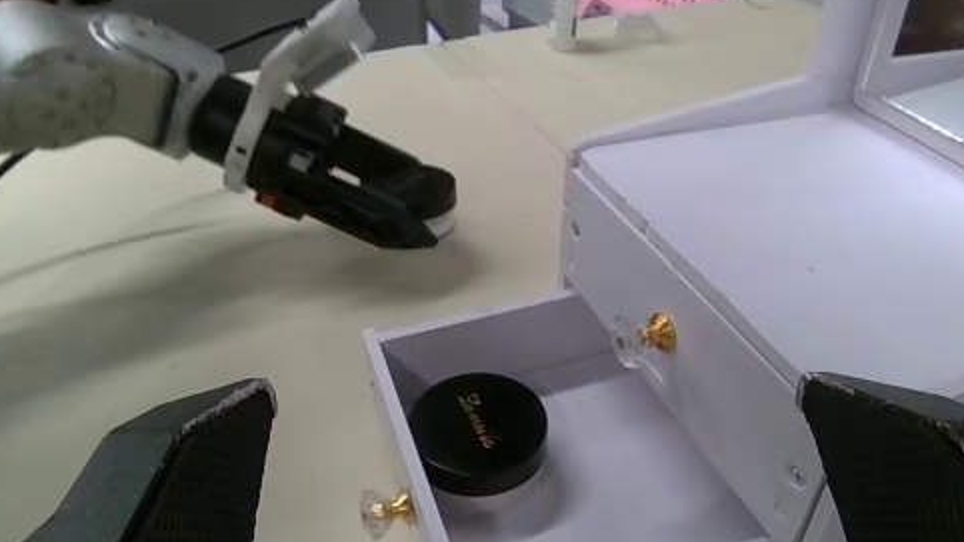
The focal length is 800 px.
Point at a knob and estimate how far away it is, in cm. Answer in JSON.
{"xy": [655, 337], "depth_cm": 26.0}
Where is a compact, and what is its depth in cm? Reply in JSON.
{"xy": [481, 427], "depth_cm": 29.5}
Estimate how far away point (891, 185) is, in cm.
27.9
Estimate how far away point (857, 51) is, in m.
0.320
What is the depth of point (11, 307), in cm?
42.6
